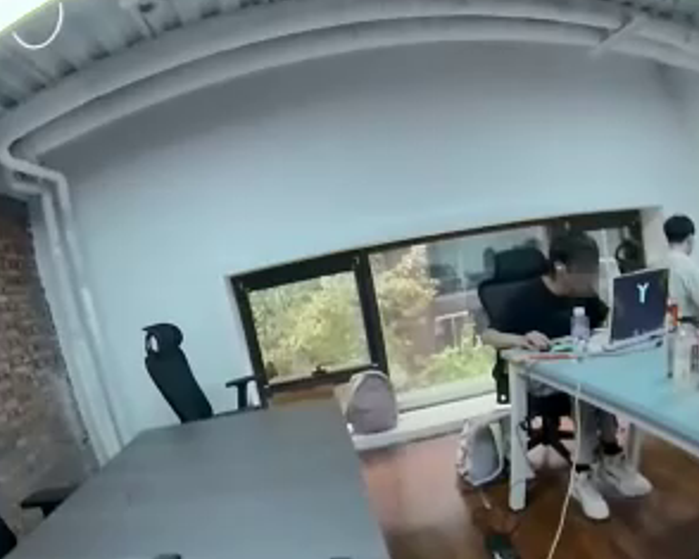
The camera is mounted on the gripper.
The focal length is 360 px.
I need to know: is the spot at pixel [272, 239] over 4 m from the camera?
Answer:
no
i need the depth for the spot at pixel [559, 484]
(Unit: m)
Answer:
1.54 m
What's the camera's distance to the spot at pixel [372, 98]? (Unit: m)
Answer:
2.41 m
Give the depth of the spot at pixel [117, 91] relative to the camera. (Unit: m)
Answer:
1.67 m
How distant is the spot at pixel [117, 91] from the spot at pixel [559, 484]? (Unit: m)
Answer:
3.04 m
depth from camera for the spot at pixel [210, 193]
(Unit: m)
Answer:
2.22 m
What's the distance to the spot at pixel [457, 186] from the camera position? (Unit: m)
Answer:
2.50 m
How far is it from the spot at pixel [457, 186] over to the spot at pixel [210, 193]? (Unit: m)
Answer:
1.60 m
